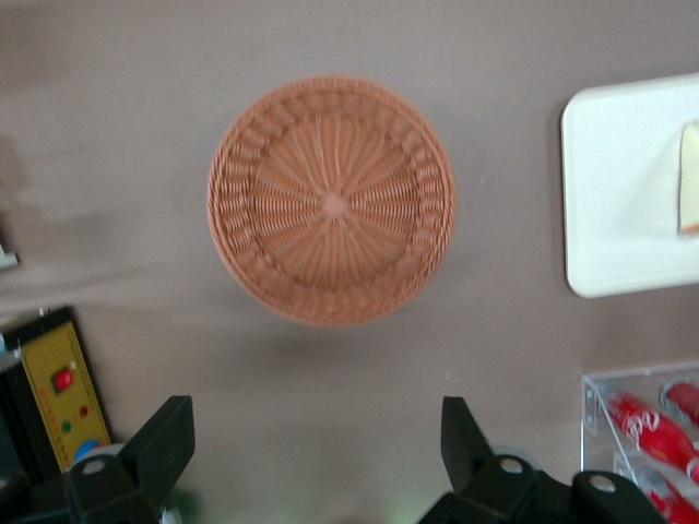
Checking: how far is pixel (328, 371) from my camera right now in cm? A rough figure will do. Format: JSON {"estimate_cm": 60}
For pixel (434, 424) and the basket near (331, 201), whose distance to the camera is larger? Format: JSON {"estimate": "pixel (434, 424)"}
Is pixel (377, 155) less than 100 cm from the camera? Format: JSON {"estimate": true}
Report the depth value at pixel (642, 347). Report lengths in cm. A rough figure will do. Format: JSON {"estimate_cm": 60}
